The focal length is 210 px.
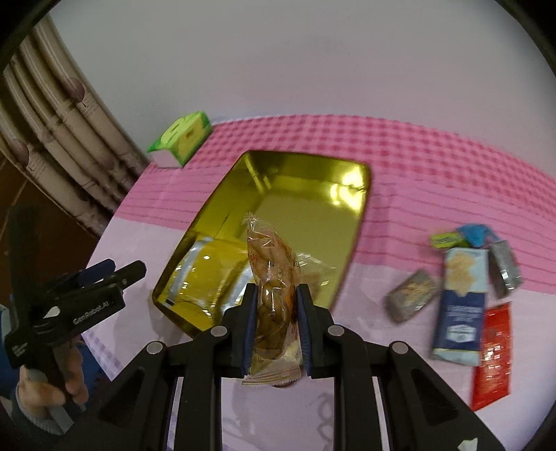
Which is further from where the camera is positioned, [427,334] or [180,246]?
[180,246]

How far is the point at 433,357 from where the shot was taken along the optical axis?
137mm

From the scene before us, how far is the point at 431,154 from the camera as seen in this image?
25.2 centimetres

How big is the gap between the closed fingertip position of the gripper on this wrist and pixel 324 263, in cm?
10.3

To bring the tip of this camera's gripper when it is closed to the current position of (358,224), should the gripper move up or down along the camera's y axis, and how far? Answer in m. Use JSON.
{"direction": "up", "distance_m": 0.047}

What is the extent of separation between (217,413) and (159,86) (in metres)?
0.658

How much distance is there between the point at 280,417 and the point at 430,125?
48.4cm

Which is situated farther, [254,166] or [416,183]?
[254,166]

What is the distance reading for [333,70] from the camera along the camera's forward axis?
0.917 ft

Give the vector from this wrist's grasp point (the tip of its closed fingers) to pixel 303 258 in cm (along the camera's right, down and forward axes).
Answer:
(2.6, -1.1, 9.9)

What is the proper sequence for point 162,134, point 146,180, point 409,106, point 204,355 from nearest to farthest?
1. point 204,355
2. point 409,106
3. point 162,134
4. point 146,180

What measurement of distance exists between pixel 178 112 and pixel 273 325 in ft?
2.025

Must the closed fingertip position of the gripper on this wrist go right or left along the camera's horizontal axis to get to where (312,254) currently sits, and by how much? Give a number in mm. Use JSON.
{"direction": "right", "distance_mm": 36}

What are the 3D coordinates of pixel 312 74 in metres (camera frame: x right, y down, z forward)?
(0.062, -0.288, 0.299)

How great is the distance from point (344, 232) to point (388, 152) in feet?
0.517

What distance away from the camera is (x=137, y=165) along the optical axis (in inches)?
29.35

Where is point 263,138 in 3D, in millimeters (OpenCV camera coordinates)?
(-28, -182, 373)

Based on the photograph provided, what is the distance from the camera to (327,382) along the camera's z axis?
0.158 meters

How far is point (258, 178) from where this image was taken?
1.011 ft

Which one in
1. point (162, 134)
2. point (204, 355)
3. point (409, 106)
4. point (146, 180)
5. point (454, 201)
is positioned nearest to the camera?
point (204, 355)

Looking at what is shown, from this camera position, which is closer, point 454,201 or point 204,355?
point 204,355

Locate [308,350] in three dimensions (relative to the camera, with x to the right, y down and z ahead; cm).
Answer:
(1.2, 4.5, 7.2)

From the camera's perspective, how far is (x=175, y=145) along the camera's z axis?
36.9cm

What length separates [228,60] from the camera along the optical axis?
314 mm

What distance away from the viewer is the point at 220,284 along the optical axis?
7.95 inches

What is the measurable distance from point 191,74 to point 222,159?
25.2cm

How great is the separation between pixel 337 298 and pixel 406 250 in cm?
9.1
